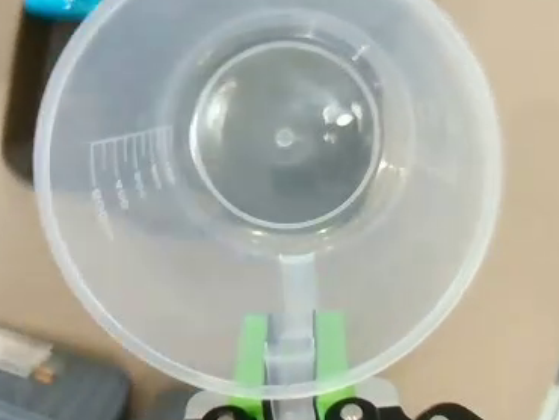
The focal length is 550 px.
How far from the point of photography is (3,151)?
39.7 cm

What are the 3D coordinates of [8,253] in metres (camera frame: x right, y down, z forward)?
(-0.239, 0.039, 0.444)

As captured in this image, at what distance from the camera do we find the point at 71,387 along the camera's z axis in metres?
0.393

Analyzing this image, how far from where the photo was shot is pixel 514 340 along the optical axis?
44.3 centimetres

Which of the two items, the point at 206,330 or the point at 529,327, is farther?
the point at 529,327

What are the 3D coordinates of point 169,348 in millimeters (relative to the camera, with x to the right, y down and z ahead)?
(-25, 32, 124)

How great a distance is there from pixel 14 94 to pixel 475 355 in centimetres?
43.9

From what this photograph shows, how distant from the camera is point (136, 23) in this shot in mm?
118

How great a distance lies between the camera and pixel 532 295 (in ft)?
1.429

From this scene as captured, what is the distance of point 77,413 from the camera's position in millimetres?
362

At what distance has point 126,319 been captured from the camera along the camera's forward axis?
12.1 cm

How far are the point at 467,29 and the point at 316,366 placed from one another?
1.168 feet

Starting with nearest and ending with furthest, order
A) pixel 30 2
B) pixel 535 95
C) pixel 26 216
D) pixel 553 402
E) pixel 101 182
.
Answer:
1. pixel 101 182
2. pixel 30 2
3. pixel 535 95
4. pixel 26 216
5. pixel 553 402

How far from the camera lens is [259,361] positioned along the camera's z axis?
0.420 ft

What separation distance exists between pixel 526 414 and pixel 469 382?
7.5cm

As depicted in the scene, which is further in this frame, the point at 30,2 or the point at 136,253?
the point at 30,2

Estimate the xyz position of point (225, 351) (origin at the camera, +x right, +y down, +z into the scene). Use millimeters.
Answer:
(-13, 35, 133)

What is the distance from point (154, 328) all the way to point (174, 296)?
1.8 centimetres

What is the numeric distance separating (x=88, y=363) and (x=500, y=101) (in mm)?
406

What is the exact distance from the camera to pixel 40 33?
395mm

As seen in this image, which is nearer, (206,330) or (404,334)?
(404,334)

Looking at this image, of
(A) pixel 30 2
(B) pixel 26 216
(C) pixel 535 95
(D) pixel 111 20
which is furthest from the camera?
(B) pixel 26 216

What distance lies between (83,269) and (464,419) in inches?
3.55
